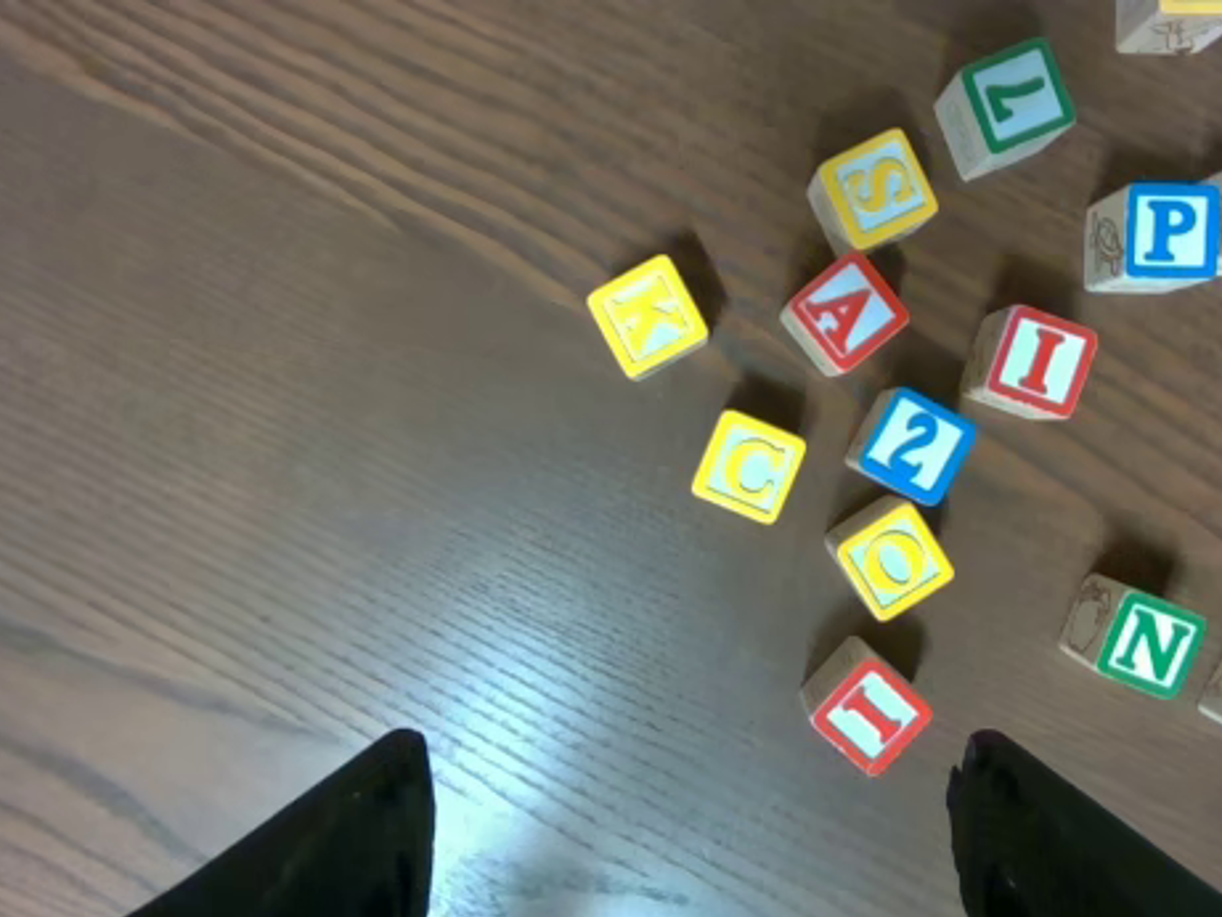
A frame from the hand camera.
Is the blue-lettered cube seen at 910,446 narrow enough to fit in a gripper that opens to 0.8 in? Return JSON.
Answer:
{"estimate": false}
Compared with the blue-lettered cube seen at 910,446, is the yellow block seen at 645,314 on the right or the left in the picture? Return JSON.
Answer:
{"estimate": "left"}
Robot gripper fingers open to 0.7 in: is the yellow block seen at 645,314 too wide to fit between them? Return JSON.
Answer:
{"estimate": true}
